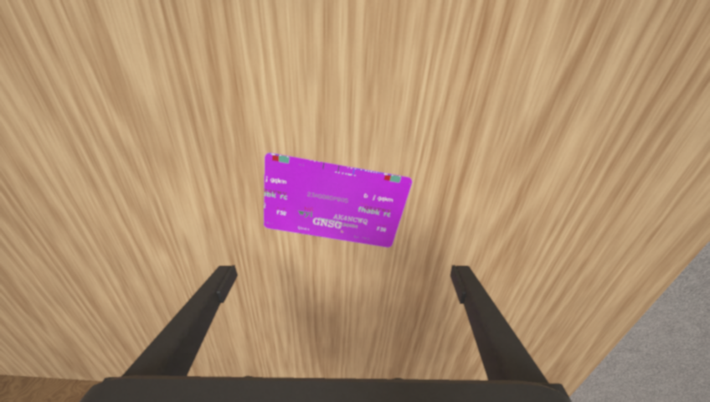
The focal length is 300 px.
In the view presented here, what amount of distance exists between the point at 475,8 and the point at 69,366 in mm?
455

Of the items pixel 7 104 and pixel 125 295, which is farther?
pixel 125 295

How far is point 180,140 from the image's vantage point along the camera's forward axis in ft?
0.539

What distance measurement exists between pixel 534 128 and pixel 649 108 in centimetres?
5.4

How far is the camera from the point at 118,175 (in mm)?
178

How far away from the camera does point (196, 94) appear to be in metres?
0.151

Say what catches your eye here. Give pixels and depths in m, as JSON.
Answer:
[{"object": "card", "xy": [332, 200], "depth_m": 0.181}]

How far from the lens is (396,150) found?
16.3cm

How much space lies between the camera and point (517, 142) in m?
0.158

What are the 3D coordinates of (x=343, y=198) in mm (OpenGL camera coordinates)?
(-7, 2, -180)

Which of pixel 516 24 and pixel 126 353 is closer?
pixel 516 24

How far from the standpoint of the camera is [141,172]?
0.578 feet

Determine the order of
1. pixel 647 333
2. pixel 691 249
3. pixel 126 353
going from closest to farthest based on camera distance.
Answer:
pixel 691 249 → pixel 126 353 → pixel 647 333

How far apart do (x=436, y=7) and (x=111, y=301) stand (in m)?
0.308

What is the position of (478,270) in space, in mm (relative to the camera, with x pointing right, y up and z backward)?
(87, -49, -209)

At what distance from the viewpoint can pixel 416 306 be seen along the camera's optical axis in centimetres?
23.2

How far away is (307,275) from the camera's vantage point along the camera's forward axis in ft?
0.713
